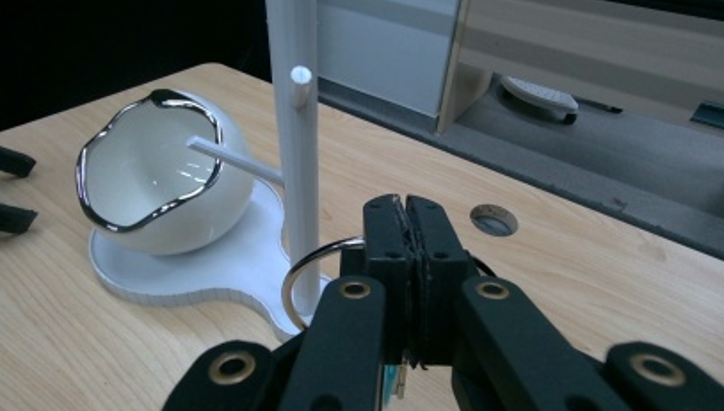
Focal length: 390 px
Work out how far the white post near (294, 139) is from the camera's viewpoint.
Approx. 0.188 m.
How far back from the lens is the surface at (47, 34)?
Approx. 0.998 m.
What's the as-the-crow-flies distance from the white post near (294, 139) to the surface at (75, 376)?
Approx. 0.231 m.
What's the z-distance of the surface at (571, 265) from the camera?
Approx. 0.358 m.
